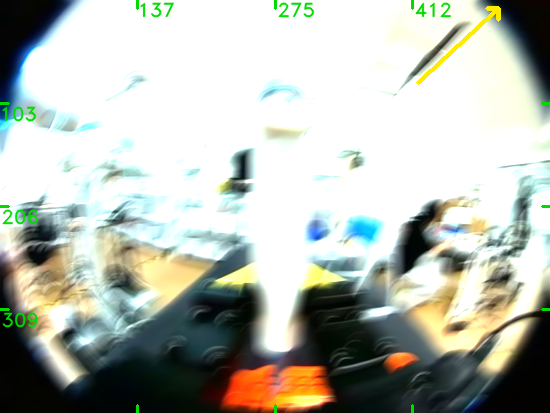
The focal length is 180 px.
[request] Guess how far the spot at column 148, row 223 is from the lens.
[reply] 2.8 meters
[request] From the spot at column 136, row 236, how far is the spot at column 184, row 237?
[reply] 1.1 meters
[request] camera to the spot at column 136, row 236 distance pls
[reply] 2.6 meters
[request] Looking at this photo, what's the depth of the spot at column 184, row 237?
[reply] 2.6 meters
